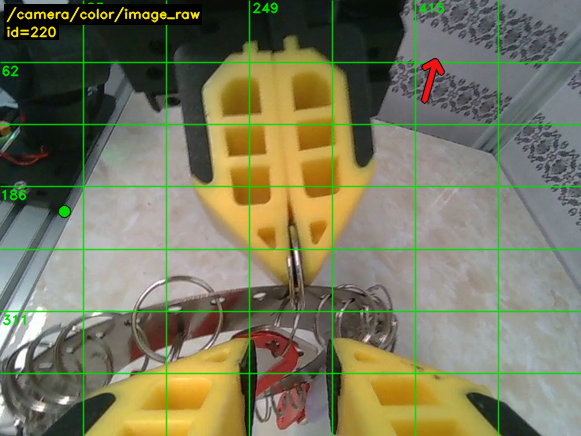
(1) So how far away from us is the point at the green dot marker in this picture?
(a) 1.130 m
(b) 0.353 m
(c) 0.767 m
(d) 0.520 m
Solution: b
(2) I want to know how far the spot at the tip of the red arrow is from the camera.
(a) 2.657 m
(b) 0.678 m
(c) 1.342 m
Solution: b
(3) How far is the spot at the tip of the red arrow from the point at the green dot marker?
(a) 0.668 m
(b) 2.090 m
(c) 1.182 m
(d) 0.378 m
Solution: a
